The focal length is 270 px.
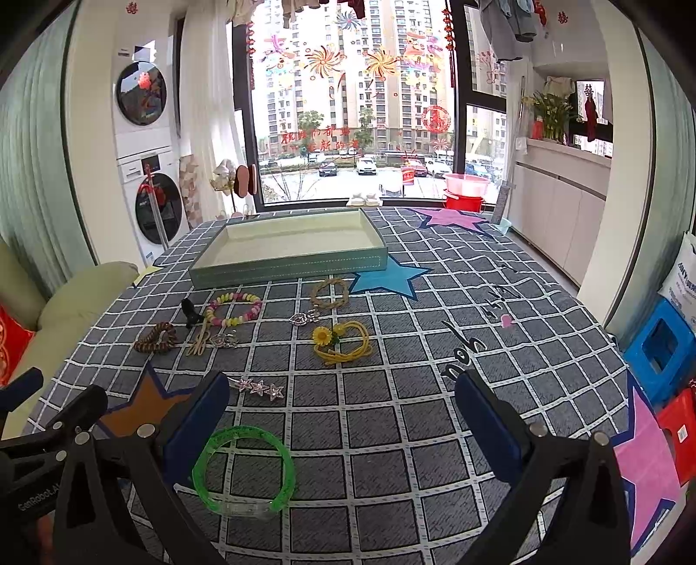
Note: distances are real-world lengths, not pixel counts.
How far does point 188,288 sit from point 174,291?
0.087 feet

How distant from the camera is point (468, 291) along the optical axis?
324 millimetres

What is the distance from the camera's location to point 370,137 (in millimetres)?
1888

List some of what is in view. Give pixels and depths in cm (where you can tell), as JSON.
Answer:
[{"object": "empty tray", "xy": [287, 260], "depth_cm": 35.5}, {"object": "green bangle", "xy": [244, 474]}, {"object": "checked tabletop", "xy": [392, 391], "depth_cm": 21.0}]

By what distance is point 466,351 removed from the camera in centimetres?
24.1

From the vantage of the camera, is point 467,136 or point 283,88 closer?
point 283,88

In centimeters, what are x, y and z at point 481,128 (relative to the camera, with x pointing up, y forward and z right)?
(143.0, 170.8, 119.3)

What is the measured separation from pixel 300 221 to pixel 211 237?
0.721ft

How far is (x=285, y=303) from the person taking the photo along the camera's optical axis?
0.322 m

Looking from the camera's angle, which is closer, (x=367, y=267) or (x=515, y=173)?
(x=367, y=267)

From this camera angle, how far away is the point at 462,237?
1.563 feet

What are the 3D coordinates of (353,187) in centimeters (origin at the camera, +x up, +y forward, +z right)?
(92.7, 214.1, 11.0)

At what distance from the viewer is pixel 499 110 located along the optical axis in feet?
5.102

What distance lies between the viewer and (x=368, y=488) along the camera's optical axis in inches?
5.60

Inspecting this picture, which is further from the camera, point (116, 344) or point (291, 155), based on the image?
point (291, 155)

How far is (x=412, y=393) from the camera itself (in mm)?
206

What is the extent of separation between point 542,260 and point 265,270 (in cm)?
196.8

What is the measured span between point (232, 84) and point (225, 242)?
6.568 ft
